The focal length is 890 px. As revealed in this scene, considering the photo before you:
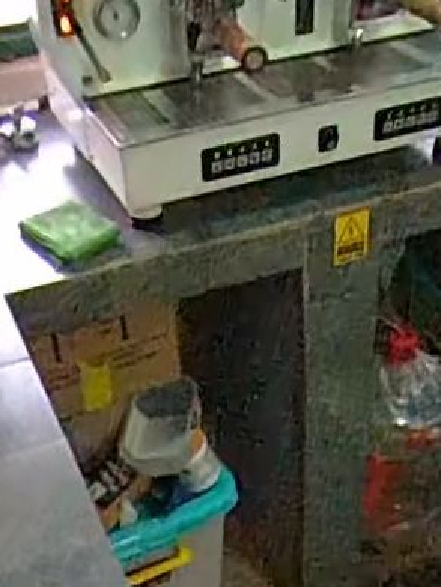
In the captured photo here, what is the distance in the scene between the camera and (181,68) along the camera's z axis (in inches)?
53.14

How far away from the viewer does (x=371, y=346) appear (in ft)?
5.652

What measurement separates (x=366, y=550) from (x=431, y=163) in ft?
3.166

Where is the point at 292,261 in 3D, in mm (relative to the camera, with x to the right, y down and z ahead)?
(116, -52, 1434)

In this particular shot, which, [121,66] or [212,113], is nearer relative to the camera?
[121,66]

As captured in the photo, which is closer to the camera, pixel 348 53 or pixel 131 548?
pixel 348 53

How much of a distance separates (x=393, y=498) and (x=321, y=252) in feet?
2.626

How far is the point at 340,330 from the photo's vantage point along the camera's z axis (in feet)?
5.413

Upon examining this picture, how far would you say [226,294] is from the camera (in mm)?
1438

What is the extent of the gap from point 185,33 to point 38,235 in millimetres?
362

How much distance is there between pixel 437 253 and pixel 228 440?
0.520 meters

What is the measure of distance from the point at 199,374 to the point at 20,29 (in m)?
0.731

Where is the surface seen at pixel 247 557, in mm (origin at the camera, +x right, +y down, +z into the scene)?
(58, 569, 1903)

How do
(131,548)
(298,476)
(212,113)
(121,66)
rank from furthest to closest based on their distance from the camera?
1. (298,476)
2. (131,548)
3. (212,113)
4. (121,66)

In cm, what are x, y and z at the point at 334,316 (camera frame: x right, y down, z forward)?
(20.7, 4.2, 161.2)

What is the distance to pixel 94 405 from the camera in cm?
149.8

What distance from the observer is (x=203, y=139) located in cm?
124.6

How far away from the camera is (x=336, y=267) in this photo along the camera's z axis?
57.96 inches

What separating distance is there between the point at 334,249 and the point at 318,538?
0.806 meters

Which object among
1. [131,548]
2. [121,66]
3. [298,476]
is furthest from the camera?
[298,476]

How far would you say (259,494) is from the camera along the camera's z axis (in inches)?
72.19

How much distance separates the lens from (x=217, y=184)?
1.301 m

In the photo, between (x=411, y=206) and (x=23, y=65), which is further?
(x=23, y=65)
